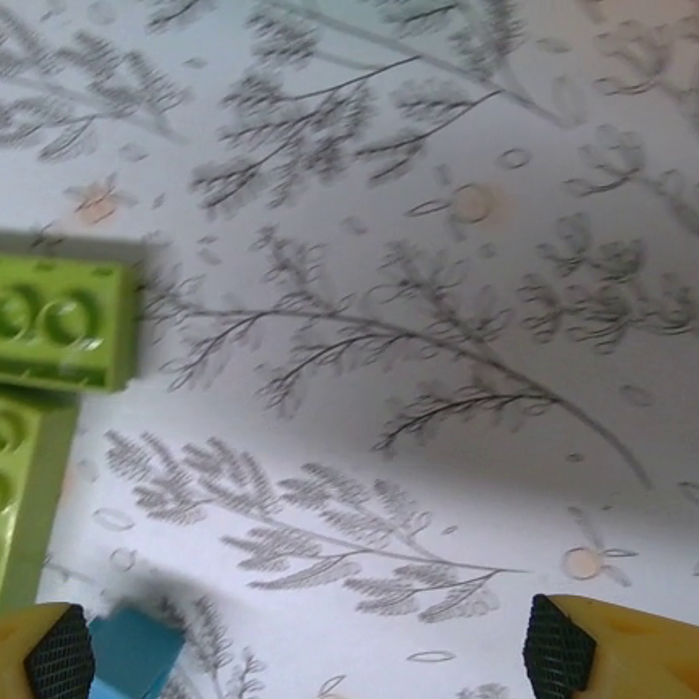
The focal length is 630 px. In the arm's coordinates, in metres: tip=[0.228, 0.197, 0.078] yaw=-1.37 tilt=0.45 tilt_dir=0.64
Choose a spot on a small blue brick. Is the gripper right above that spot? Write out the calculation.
Small blue brick: at (127, 688)
Spot straight below the gripper: (358, 519)
Gap right in the image ~ -0.051 m
Gap up in the image ~ -0.034 m
Image right, in the arm's axes = (cos(yaw), sin(yaw)) = (cos(-1.37), sin(-1.37)) = (0.199, -0.980)
Image up, in the arm's axes = (-sin(yaw), cos(yaw)) = (0.980, 0.199)
Move = gap right * image right + gap up * image up = -0.051 * (0.199, -0.980) + (-0.034) * (0.980, 0.199) = (-0.043, 0.043) m
Target = tip + move = (0.228, 0.197) + (-0.043, 0.043) = (0.185, 0.240) m
Distance to move = sqrt((-0.043)**2 + 0.043**2) = 0.061 m
Lined up (within 0.02 m)? 0.061 >= 0.02, so no
